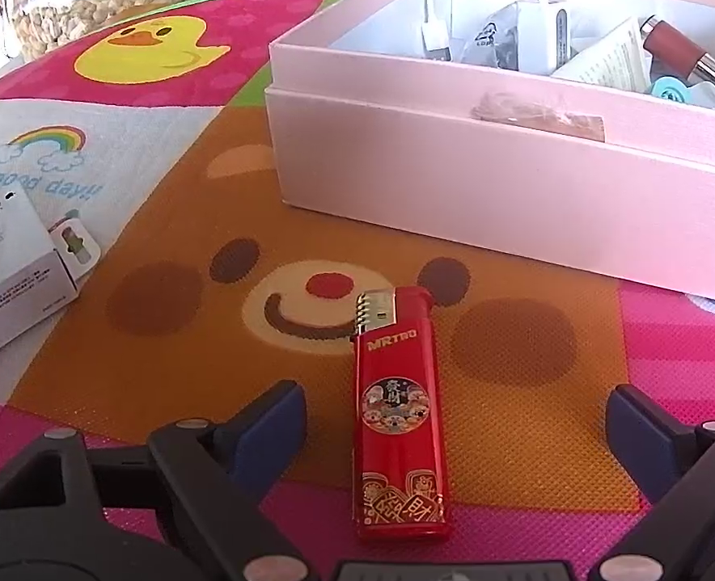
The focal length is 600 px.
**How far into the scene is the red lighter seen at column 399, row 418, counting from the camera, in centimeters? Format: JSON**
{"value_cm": 15.2}

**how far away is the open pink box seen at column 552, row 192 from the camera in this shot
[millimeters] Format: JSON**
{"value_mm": 183}

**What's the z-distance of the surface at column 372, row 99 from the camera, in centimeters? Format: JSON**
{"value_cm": 19.2}

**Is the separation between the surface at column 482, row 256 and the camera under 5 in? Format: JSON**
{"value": false}

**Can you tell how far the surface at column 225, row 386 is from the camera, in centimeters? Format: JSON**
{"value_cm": 17.9}

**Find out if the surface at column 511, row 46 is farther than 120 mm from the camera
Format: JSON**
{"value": true}

